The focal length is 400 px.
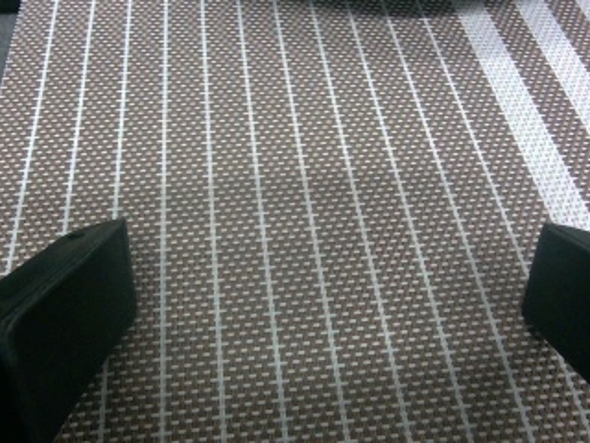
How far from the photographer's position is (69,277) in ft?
0.209

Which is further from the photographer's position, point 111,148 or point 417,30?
point 417,30

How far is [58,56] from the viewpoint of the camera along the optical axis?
0.130 m

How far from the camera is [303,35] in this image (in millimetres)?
135

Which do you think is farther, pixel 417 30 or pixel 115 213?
pixel 417 30

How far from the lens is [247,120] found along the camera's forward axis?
11.9 centimetres

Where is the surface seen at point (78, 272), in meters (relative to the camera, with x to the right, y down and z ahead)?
(-0.036, 0.008, 0.066)

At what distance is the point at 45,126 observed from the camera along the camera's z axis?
0.117 meters

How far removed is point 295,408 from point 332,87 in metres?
0.092

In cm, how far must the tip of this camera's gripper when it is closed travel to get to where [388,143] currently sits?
3.5

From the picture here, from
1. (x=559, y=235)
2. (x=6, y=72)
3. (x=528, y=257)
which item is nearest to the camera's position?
(x=559, y=235)

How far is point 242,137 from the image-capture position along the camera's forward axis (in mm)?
116

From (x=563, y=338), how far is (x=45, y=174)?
13.0 cm

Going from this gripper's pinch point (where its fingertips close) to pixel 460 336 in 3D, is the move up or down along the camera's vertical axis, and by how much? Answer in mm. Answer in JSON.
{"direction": "down", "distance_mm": 19}

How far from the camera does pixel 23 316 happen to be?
5.4 cm

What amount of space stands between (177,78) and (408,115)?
0.073 m

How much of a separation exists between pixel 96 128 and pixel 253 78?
50 millimetres

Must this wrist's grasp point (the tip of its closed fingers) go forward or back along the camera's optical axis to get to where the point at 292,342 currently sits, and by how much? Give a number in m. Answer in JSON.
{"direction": "back", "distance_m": 0.023}

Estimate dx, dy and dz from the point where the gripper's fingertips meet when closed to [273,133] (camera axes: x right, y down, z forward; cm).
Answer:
(-1.5, -3.3, 0.3)

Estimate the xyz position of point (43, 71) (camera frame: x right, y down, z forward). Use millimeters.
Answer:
(-81, -48, 127)

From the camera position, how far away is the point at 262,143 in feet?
0.378

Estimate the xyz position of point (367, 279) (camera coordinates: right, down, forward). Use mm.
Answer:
(18, 14, 98)

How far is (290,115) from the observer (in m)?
0.120

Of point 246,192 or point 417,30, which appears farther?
point 417,30

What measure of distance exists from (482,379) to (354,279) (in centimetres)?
3.5

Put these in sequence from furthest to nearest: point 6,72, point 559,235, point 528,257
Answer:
point 6,72
point 528,257
point 559,235

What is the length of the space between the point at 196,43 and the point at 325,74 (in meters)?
0.045
